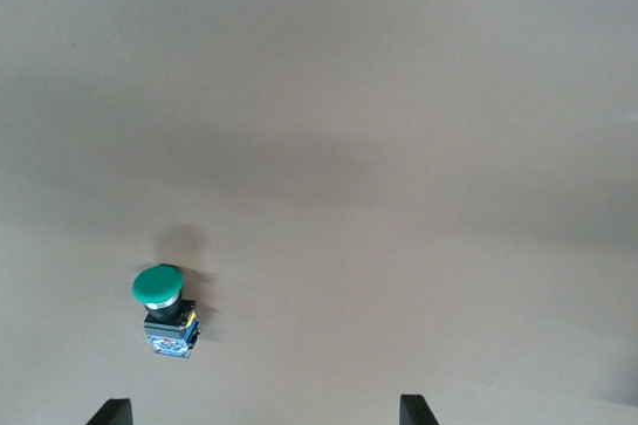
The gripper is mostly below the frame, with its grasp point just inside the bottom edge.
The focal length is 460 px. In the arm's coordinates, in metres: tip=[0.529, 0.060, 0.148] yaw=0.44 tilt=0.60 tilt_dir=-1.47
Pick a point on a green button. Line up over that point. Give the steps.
Green button: at (157, 283)
Where the gripper would land: (335, 186)
Gap right in the image ≈ -0.130 m
Gap up in the image ≈ -0.088 m
Image right, in the arm's axes = (cos(yaw), sin(yaw)) = (cos(0.44), sin(0.44)) = (0.905, 0.426)
Image up, in the arm's axes = (-sin(yaw), cos(yaw)) = (-0.426, 0.905)
Move = gap right · image right + gap up · image up = -0.130 · (0.905, 0.426) + (-0.088) · (-0.426, 0.905) = (-0.080, -0.135) m
New position = tip + move = (0.529, 0.060) + (-0.080, -0.135) = (0.449, -0.075) m
Length of the move = √((-0.080)² + (-0.135)²) = 0.157 m
Lined up to begin with (within 0.02 m)? 0.157 ≥ 0.02, so no
